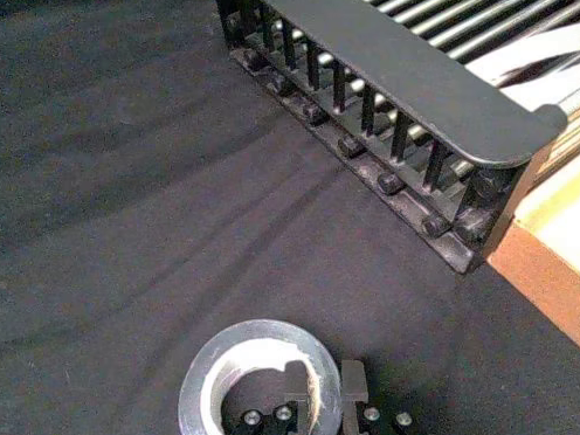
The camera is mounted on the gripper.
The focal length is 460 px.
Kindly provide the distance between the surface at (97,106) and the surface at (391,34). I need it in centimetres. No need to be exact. Straight line: 21 centimetres.
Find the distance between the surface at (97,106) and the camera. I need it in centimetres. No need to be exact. Estimated at 30 centimetres.
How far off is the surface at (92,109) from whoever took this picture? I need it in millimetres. 302 millimetres, roughly.
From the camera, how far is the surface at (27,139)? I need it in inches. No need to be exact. 11 inches.
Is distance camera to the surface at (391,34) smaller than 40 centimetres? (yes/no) Yes
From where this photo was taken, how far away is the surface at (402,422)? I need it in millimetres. It's 149 millimetres away.
